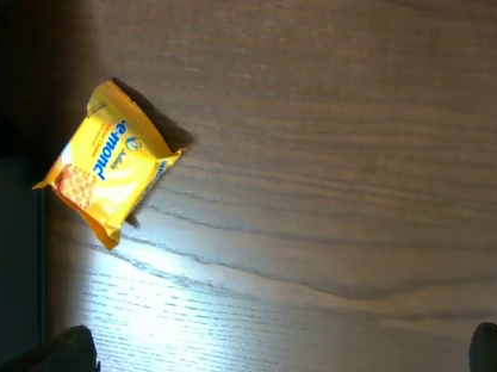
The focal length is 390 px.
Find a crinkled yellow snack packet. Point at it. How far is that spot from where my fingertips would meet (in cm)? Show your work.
Where the fingertips would meet: at (275, 354), depth: about 9.5 cm
Crinkled yellow snack packet: at (117, 156), depth: about 21.8 cm
Forward = object depth - fingertip depth = 21.8 - 9.5 = 12.3 cm
Right of the fingertips: about -9.0 cm
Down from the fingertips: about -6.6 cm
Straight-line distance = sqrt(forward^2 + right^2 + down^2) = sqrt(12.3^2 + (-9.0)^2 + (-6.6)^2) = 16.6 cm
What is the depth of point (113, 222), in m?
0.232
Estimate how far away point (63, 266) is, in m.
0.267
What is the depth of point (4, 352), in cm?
24.2
